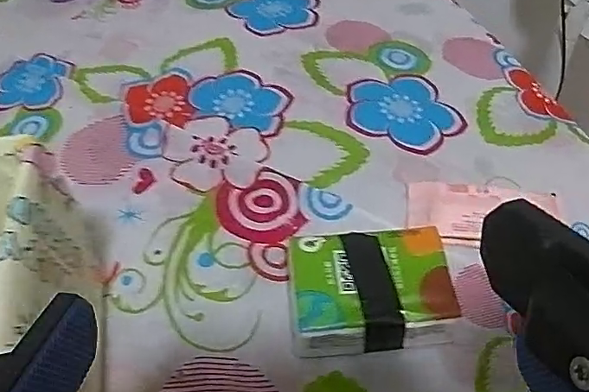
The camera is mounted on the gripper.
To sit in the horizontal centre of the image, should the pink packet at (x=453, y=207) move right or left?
Left.
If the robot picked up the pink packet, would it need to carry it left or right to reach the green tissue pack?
Left.
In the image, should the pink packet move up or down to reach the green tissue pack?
Down.
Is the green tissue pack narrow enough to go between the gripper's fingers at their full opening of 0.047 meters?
No.
